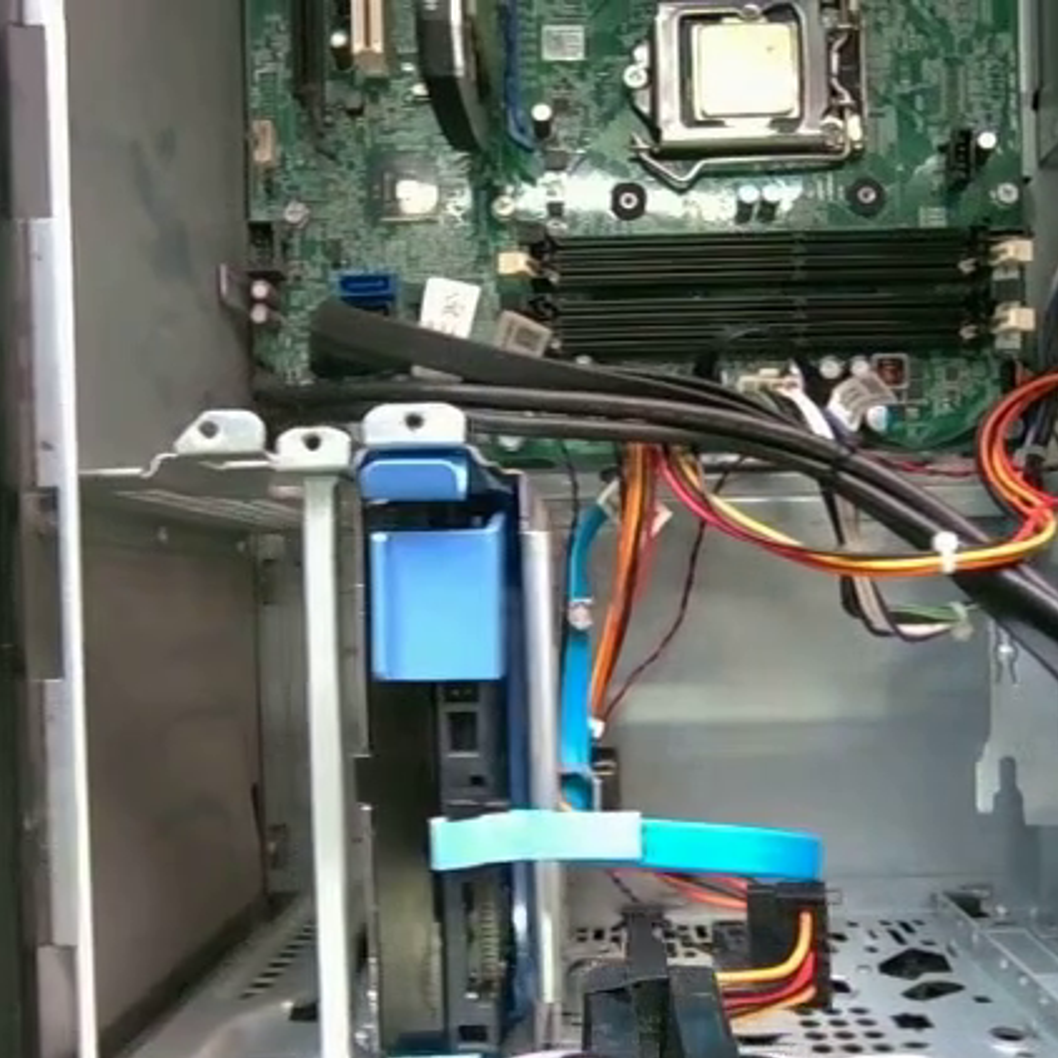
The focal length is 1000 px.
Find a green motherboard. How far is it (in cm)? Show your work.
Pixel: (359, 181)
Endpoints: (249, 190), (1021, 178)
Size in pixels = √((1021 − 249)² + (190 − 178)²) = 772 px
Actual size ≈ 24.4 cm
Depth = focal length × actual size / size in pixels = 1000 × 24.4 / 772 = 31.6 cm
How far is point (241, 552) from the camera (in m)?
0.31
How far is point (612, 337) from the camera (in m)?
0.31
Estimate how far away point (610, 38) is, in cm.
31.2
